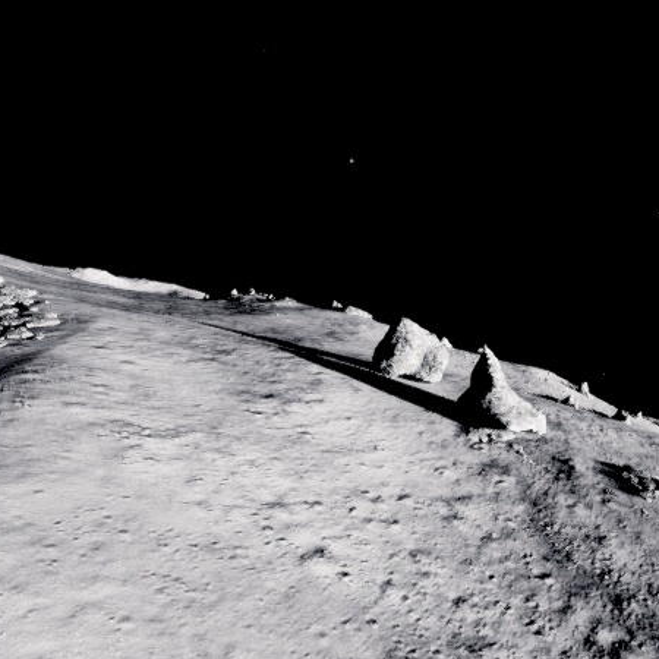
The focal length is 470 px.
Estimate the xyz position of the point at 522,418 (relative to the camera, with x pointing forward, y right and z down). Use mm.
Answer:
(38246, 15035, 7193)

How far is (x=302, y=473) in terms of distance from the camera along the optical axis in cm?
2389

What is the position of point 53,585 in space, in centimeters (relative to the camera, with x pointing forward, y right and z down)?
(1147, -728, 678)

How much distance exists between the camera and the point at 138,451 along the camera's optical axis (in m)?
19.8

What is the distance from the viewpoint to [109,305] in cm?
5384

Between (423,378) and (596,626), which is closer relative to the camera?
(596,626)

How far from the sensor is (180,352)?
36031 mm

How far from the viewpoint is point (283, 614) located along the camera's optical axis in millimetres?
14255

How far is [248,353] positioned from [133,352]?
12.6m

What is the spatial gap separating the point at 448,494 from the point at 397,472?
3030 mm

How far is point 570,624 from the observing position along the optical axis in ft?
61.9

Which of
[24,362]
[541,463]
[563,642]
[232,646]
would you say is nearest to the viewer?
[232,646]

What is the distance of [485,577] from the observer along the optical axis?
20.4 meters

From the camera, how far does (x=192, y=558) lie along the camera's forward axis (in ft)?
48.9

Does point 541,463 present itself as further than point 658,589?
Yes

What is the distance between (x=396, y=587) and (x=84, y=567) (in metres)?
11.3

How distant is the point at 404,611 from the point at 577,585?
980cm

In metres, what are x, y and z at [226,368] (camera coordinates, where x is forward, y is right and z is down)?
(35.93, -8.15, 3.19)

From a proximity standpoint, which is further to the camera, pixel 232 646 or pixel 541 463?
pixel 541 463

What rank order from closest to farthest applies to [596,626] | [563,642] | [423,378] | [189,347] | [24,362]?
[563,642] → [596,626] → [24,362] → [189,347] → [423,378]

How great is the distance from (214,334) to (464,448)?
2733 centimetres

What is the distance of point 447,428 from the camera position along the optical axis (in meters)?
36.9

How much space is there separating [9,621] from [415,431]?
28.3 m
